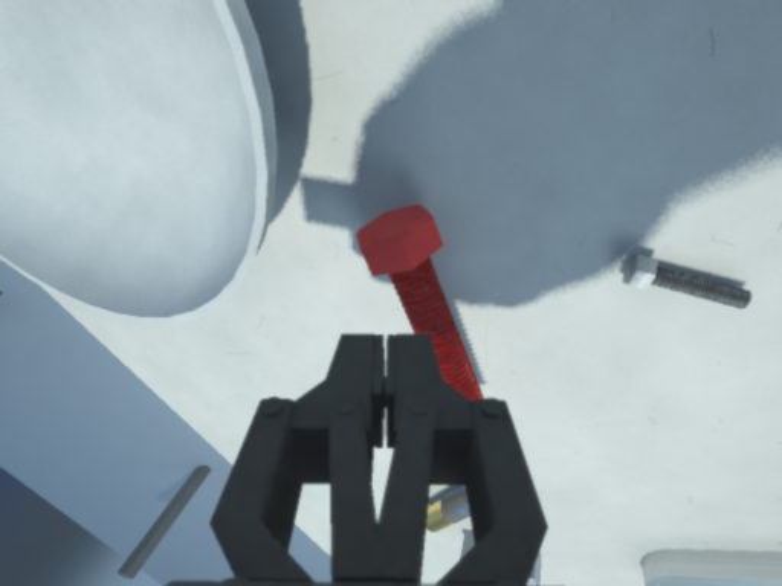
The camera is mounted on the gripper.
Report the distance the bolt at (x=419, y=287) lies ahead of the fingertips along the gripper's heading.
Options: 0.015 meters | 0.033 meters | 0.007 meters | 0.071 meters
0.033 meters
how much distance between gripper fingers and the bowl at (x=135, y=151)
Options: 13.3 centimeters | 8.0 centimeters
13.3 centimeters
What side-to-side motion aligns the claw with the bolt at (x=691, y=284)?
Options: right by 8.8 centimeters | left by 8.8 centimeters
right by 8.8 centimeters
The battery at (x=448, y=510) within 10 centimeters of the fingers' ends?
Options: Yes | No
No
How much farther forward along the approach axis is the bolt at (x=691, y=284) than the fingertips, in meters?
0.020 meters
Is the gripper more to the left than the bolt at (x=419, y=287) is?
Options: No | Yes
Yes
